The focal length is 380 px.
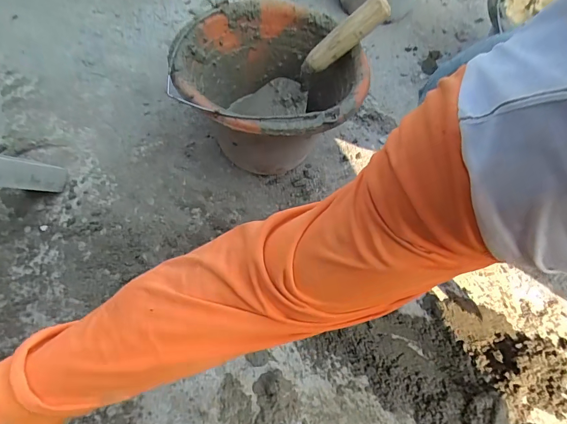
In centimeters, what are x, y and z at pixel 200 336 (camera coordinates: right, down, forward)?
(-6.0, 9.1, 27.6)

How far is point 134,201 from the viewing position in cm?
57.0

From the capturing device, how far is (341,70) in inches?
22.53

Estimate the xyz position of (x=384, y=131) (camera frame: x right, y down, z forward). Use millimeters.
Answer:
(180, -145, 673)

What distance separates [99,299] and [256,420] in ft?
0.831

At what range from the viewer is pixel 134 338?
27.9 cm

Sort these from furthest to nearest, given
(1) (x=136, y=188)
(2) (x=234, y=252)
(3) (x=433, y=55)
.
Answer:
(3) (x=433, y=55), (1) (x=136, y=188), (2) (x=234, y=252)

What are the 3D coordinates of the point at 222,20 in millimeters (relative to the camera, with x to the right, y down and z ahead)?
(-88, -276, 537)

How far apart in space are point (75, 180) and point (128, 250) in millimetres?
158

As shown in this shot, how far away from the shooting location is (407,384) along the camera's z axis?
0.466 meters

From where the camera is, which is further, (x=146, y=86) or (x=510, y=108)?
(x=146, y=86)

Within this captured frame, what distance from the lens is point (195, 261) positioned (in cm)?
28.7

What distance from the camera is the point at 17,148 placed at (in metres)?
0.606

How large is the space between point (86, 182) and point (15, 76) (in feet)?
0.979

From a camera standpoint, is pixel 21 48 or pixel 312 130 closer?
pixel 312 130

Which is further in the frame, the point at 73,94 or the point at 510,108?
the point at 73,94

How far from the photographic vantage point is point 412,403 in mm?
462

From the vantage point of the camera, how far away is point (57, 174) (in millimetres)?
549

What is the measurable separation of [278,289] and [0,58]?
791 millimetres

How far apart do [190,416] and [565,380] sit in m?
0.477

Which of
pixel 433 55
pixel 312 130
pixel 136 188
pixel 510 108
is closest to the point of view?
pixel 510 108

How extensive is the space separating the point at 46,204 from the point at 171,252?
21.2 centimetres

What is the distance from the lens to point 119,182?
588 millimetres
